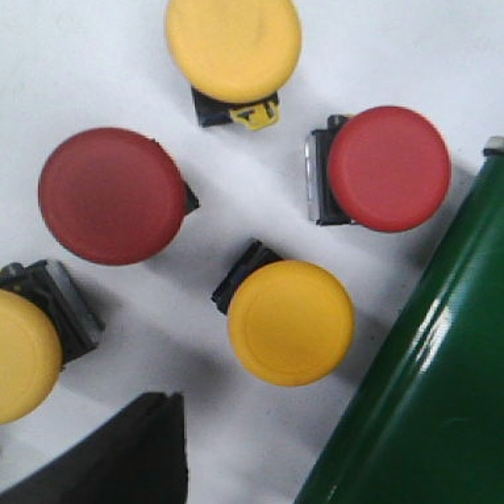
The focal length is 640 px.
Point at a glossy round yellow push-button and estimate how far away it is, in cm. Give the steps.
Pixel: (236, 45)
Edges: (170, 49), (300, 49)
Size in the image = 300 - 170 = 130 px
Physical size ≈ 3.7 cm
Distance = focal length × physical size / size in the image = 640 × 3.7 / 130 = 18.2 cm
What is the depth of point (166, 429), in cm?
10.6
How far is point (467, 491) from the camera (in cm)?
21.7
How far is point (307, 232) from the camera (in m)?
0.266
